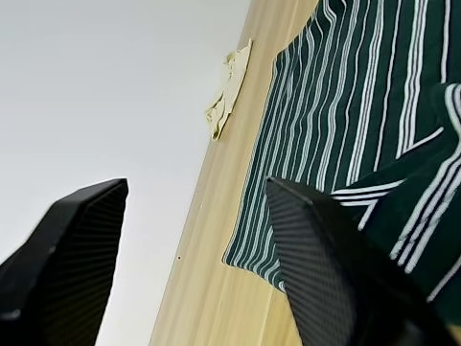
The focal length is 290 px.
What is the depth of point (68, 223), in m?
0.065
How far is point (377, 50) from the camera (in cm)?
20.5
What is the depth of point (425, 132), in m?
0.148
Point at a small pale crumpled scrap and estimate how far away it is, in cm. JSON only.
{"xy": [227, 89], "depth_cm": 70.1}
